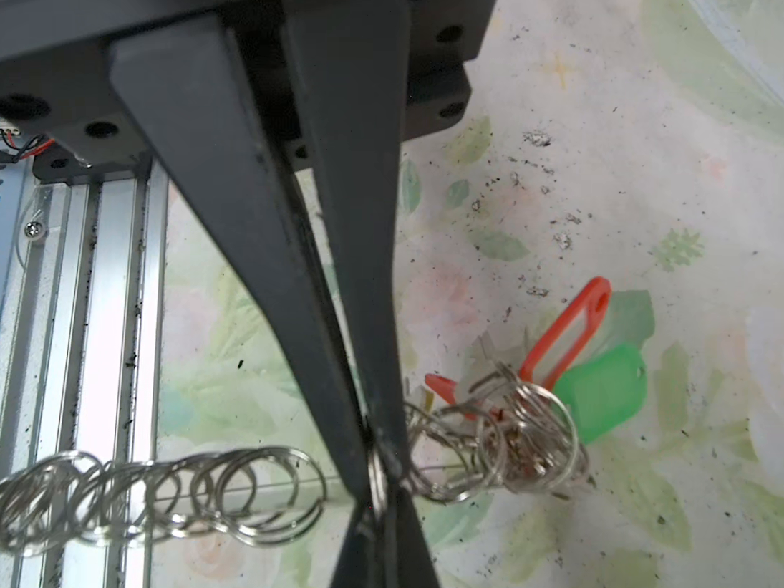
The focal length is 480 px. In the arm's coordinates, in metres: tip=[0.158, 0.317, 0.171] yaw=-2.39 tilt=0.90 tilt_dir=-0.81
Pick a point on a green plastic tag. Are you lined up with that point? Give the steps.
Green plastic tag: at (604, 387)
Where the gripper would land if lowered straight down: (379, 494)
Offset right in the image ~ 0.122 m
Offset up in the image ~ 0.047 m
Image right, in the arm's axes = (cos(yaw), sin(yaw)) = (cos(-2.39), sin(-2.39)) = (-0.731, -0.683)
Image up, in the arm's axes = (-sin(yaw), cos(yaw)) = (0.683, -0.731)
Move = offset right * image right + offset up * image up = 0.122 * (-0.731, -0.683) + 0.047 * (0.683, -0.731) = (-0.057, -0.118) m
Goal = tip + move = (0.158, 0.317) + (-0.057, -0.118) = (0.101, 0.199) m
Length of the move = sqrt((-0.057)**2 + (-0.118)**2) = 0.131 m
Lined up (within 0.02 m)? 0.131 >= 0.02, so no
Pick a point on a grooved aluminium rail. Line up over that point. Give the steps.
Grooved aluminium rail: at (96, 269)
Where the gripper would land if lowered straight down: (379, 494)
Offset right in the image ~ -0.170 m
Offset up in the image ~ 0.114 m
Image right, in the arm's axes = (cos(yaw), sin(yaw)) = (cos(-2.39), sin(-2.39)) = (-0.731, -0.683)
Image up, in the arm's axes = (-sin(yaw), cos(yaw)) = (0.683, -0.731)
Move = offset right * image right + offset up * image up = -0.170 * (-0.731, -0.683) + 0.114 * (0.683, -0.731) = (0.202, 0.033) m
Goal = tip + move = (0.158, 0.317) + (0.202, 0.033) = (0.360, 0.350) m
Length of the move = sqrt(0.202**2 + 0.033**2) = 0.205 m
Lined up before moving (within 0.02 m)? 0.205 >= 0.02, so no
